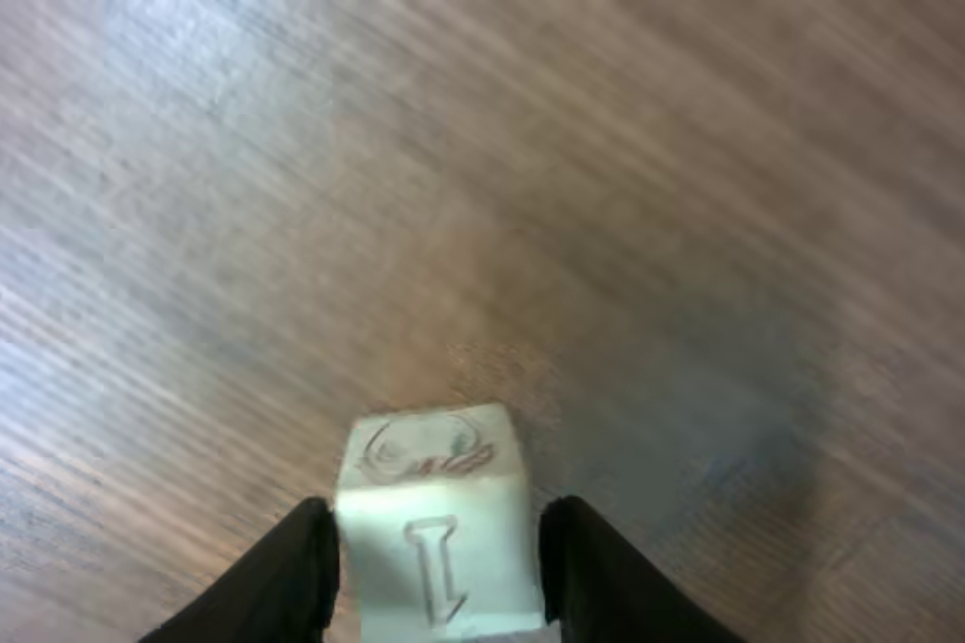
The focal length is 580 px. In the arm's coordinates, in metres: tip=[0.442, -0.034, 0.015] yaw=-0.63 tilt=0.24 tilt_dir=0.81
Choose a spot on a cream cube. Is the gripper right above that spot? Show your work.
Cream cube: pixel (433, 490)
Where the gripper would land: (443, 528)
Offset right in the image ≈ -0.003 m
Offset up in the image ≈ 0.010 m
Image right, in the arm's axes = (cos(yaw), sin(yaw)) = (cos(-0.63), sin(-0.63)) = (0.808, -0.589)
Image up, in the arm's axes = (-sin(yaw), cos(yaw)) = (0.589, 0.808)
Move = offset right · image right + offset up · image up = -0.003 · (0.808, -0.589) + 0.010 · (0.589, 0.808) = (0.003, 0.010) m
Goal = tip + move = (0.442, -0.034) + (0.003, 0.010) = (0.445, -0.024) m
Length of the move = √(0.003² + 0.010²) = 0.010 m
Lined up (within 0.02 m)? 0.010 < 0.02, so yes
